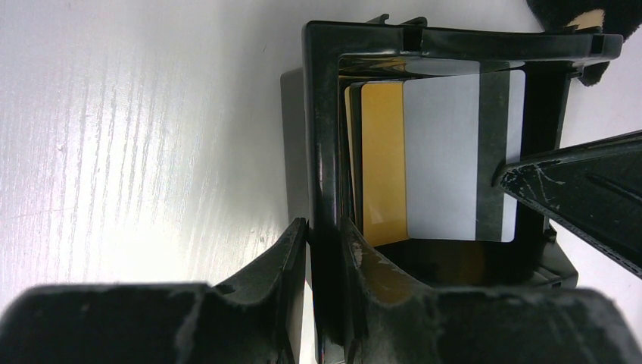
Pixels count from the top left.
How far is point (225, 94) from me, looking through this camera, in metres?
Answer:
~0.160 metres
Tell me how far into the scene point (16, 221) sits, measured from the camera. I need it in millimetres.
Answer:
~142 millimetres
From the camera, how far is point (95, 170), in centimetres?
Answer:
~14.8 centimetres
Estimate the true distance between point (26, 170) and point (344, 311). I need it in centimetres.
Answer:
~14.6 centimetres
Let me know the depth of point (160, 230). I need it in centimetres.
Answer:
~16.3 centimetres
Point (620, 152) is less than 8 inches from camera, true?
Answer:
yes
